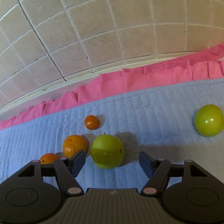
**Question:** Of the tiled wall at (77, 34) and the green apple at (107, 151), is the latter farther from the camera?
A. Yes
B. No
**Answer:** B

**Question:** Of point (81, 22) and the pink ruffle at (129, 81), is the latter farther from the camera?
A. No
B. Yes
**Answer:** B

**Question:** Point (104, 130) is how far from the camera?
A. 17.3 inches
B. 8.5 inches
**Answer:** B

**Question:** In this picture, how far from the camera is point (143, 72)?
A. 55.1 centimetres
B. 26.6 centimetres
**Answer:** B

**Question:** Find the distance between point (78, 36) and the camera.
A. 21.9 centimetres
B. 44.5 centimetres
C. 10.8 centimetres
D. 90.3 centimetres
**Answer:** A

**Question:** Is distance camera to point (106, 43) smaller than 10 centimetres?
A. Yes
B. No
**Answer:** B

